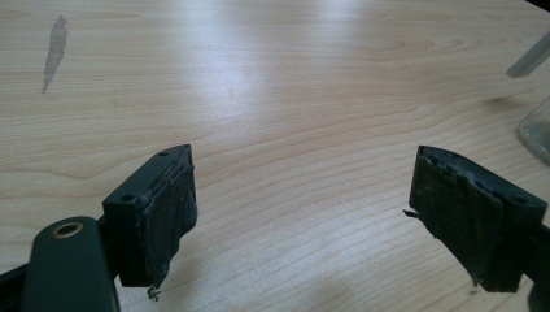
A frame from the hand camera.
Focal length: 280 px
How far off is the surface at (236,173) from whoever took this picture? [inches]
5.7
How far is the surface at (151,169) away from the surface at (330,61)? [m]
0.198
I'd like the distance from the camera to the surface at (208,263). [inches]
4.4
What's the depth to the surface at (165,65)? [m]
0.192
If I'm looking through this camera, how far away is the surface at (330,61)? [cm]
23.7
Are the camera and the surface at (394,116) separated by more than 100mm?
Yes
